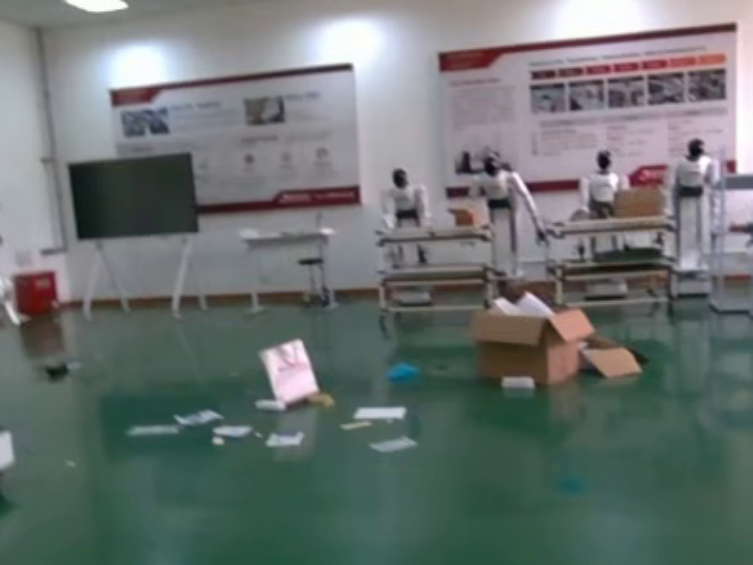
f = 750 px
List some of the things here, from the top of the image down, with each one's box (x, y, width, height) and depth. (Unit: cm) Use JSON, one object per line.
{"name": "wall poster board", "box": [439, 25, 297, 165], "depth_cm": 734.7}
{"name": "wall poster board", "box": [110, 65, 249, 148], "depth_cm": 776.0}
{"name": "black television screen", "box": [68, 154, 130, 86], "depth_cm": 780.9}
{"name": "brown cardboard piece", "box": [614, 186, 52, 33], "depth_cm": 653.1}
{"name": "brown cardboard piece", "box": [472, 310, 123, 74], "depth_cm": 419.5}

